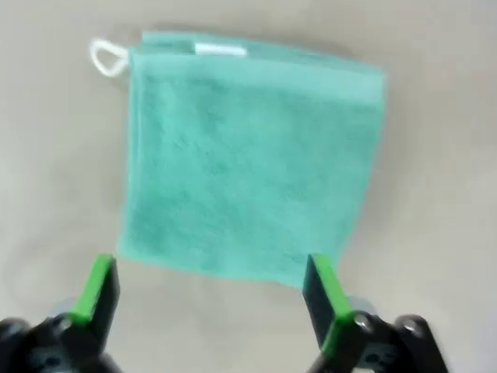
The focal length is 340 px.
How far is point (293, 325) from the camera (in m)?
0.296
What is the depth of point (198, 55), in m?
0.221
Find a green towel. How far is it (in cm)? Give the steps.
Location: (250, 168)
Opposite edges: (127, 142), (369, 177)
Span in the image = √((369 - 127)² + (177 - 142)²) = 245 px
True span ≈ 18.7 cm
Distance from the camera = focal length × true span / span in the image = 340 × 18.7 / 245 = 26.0 cm
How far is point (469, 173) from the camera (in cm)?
21.6
